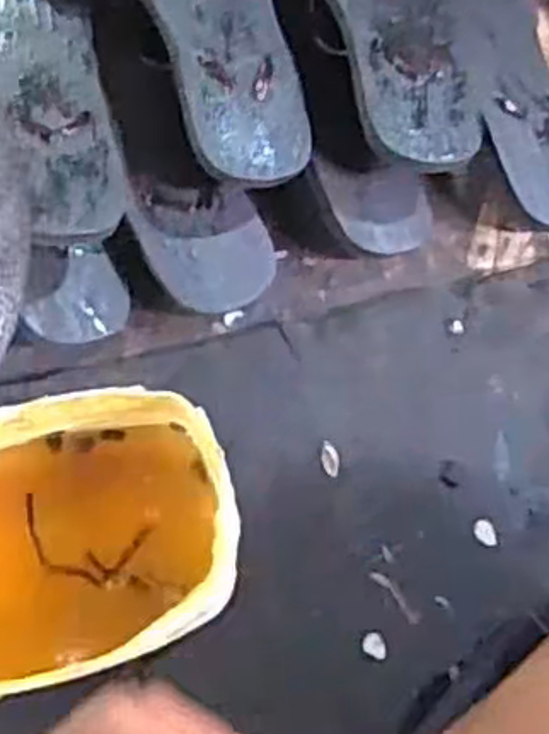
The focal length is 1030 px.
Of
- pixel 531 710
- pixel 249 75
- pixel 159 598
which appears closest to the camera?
pixel 531 710

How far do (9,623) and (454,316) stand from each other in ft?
0.994

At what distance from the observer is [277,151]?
582 millimetres

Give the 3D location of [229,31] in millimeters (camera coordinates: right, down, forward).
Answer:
(-27, -199, 600)

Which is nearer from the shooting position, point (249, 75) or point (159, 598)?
point (159, 598)

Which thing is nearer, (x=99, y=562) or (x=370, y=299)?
(x=99, y=562)

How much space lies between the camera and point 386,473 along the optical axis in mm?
585

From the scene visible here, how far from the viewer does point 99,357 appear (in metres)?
0.602

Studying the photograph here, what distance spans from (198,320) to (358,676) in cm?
21.7

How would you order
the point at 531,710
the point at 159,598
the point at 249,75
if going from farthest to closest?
the point at 249,75 > the point at 159,598 > the point at 531,710

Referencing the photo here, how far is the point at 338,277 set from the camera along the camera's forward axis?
0.638 meters

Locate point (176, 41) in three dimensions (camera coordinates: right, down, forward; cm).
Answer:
(-5.6, -18.8, 58.1)

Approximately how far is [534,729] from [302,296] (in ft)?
0.926

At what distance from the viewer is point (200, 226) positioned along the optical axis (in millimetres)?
609

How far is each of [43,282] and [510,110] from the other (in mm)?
299

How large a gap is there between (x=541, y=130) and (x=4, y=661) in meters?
0.430

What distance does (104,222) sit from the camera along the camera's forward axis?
22.04 inches

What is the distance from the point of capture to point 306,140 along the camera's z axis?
23.29 inches

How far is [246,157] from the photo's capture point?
57.9cm

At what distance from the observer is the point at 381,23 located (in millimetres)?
606

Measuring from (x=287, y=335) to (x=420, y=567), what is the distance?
151mm

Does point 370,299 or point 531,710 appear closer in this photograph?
point 531,710

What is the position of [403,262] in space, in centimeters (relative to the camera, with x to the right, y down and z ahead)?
(7.9, -6.5, 64.1)
